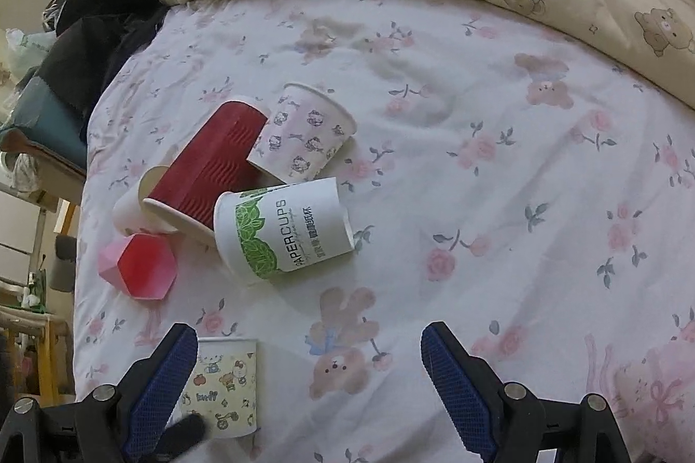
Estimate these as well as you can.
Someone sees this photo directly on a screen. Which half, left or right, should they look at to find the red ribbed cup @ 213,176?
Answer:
left
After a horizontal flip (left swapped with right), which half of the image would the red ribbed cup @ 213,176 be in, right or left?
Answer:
right
